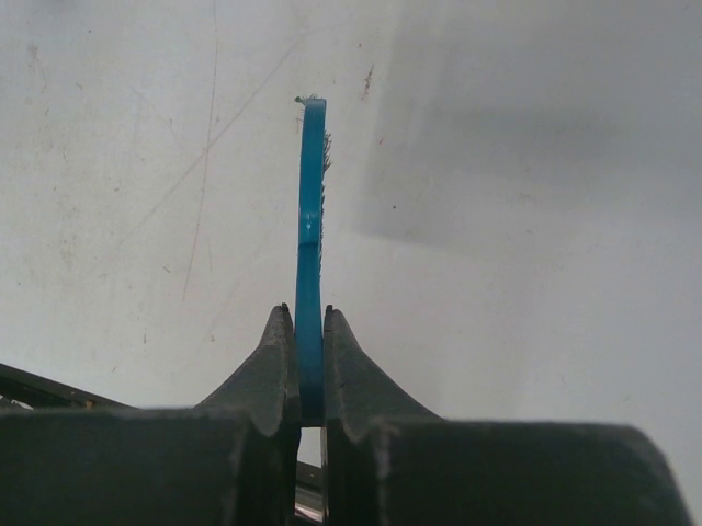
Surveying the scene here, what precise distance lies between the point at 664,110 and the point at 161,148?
12.89 inches

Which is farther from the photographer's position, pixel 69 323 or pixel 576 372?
pixel 69 323

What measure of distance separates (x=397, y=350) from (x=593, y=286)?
125 millimetres

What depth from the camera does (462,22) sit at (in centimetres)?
29.9

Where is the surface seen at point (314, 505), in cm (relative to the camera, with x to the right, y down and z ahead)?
(-0.8, 5.4, 10.3)

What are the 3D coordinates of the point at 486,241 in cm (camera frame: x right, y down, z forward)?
(8.4, -1.3, 30.3)

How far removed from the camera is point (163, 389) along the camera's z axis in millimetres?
356

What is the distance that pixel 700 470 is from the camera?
285 millimetres

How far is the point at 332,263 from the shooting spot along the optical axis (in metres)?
0.32

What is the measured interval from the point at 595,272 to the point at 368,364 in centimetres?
23.9

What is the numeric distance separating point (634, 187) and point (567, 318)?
85mm

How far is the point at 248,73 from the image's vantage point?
12.99 inches

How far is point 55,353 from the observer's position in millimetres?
376

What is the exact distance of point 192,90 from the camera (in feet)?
1.11

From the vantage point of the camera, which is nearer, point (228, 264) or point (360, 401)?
point (360, 401)

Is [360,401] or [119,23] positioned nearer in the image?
[360,401]

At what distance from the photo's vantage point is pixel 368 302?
1.050 ft
